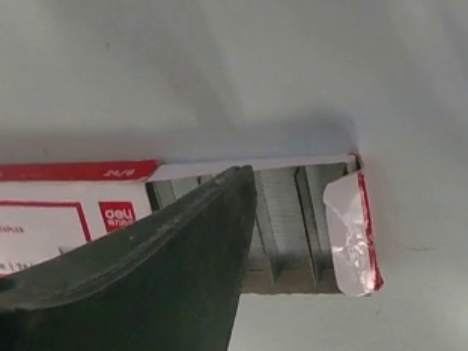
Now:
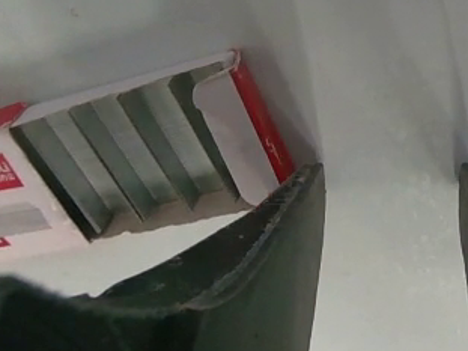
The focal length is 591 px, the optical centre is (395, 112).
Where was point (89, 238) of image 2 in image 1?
out of view
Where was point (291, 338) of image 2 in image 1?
on the gripper
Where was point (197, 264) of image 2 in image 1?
on the gripper
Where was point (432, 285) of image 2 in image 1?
out of view
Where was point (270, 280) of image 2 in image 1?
on the gripper
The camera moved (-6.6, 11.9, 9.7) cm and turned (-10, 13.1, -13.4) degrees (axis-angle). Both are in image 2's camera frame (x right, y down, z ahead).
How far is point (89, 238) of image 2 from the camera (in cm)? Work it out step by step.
Same point in image 1: out of view, so can't triangulate
Estimated depth ≈ 16.0 cm
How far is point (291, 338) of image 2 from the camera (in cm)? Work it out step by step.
Same point in image 1: it moves with the camera, so can't triangulate
Estimated depth ≈ 10.3 cm
